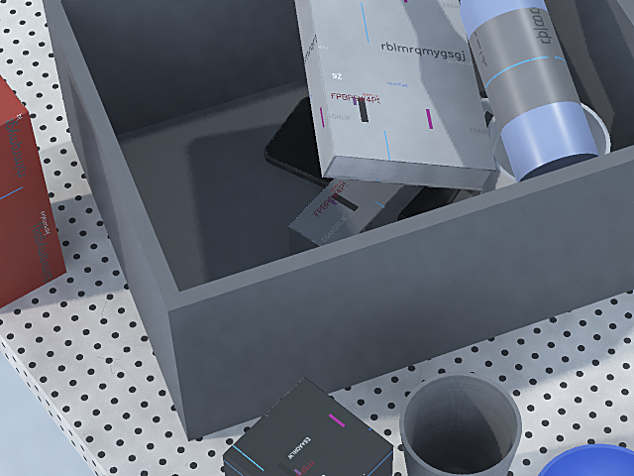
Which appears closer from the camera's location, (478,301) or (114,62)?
(478,301)

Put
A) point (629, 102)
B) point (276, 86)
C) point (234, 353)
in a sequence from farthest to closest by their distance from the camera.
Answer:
1. point (276, 86)
2. point (629, 102)
3. point (234, 353)

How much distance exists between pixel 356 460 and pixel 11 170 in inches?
13.86

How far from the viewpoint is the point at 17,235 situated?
127.1 cm

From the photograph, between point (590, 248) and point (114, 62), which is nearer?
point (590, 248)

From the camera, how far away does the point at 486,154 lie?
1.255 meters

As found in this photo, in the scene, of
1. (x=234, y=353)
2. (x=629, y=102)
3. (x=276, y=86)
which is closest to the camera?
(x=234, y=353)

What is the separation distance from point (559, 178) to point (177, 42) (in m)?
0.347

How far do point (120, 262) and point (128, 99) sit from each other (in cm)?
14.0

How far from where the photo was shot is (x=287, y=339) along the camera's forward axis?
119.4 cm

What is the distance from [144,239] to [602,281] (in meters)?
0.359

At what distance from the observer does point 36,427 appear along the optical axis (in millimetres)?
2087

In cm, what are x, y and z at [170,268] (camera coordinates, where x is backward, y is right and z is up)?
(-133.7, -11.2, -2.3)

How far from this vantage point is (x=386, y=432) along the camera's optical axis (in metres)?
1.253

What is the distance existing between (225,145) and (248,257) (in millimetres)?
113

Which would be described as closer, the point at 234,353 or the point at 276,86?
the point at 234,353

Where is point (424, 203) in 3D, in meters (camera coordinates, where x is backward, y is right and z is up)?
(-1.359, 0.084, 0.027)

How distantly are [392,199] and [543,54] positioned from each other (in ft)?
0.594

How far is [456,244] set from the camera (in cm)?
117.9

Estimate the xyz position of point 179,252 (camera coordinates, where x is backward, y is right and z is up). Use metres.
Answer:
(-1.346, -0.106, -0.011)

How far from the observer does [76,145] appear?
4.540 ft

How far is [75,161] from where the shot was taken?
140.4cm

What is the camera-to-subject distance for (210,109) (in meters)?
1.429
